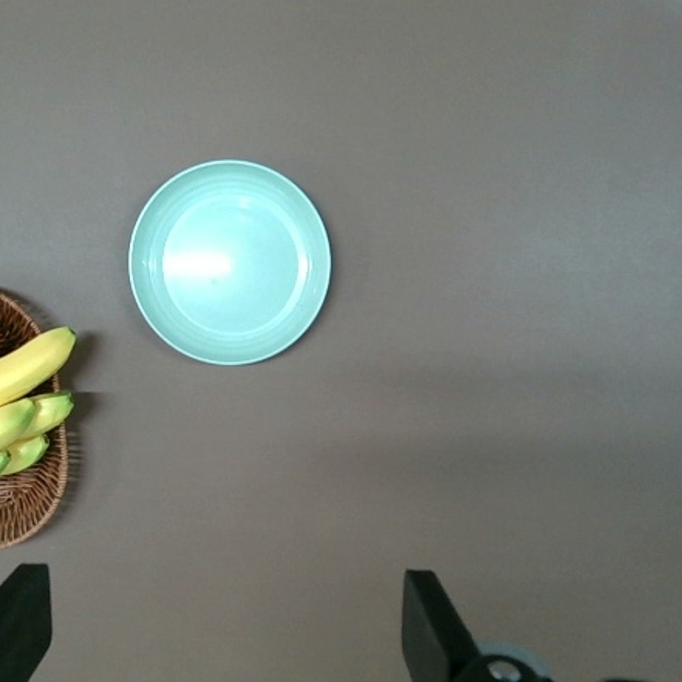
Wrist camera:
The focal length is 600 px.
(1) the plate near x=228, y=265, width
Solution: Just about 19.8 cm.
